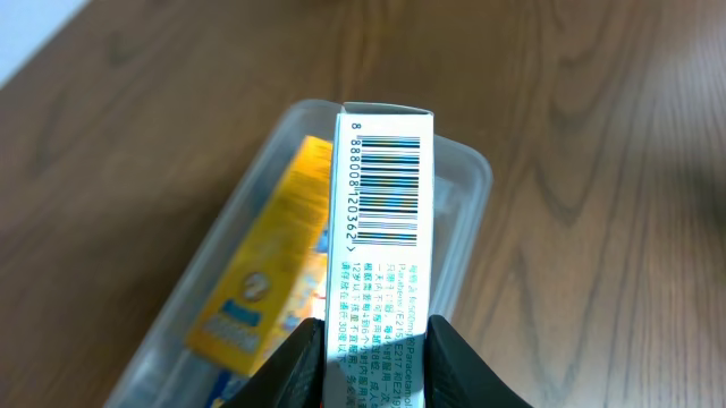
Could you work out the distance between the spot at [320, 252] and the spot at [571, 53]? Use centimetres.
35.4cm
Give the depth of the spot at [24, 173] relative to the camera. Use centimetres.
33.0cm
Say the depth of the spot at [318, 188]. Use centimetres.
22.1cm
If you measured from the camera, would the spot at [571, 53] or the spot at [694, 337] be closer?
The spot at [694, 337]
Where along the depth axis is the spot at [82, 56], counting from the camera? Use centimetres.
38.9cm
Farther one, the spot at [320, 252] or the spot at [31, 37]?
The spot at [31, 37]
